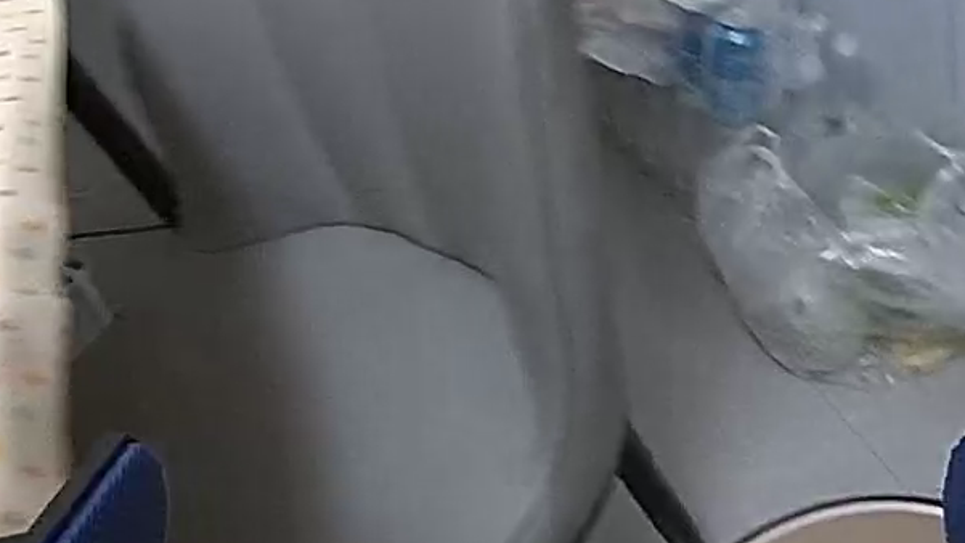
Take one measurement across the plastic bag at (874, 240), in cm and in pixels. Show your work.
Physical span ≈ 28.2 cm
Opposite edges: (862, 114), (888, 373)
Apparent span = √((888 − 862)² + (373 − 114)²) = 260 px
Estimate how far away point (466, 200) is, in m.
0.649
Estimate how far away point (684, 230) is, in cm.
126.4
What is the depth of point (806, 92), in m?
1.095
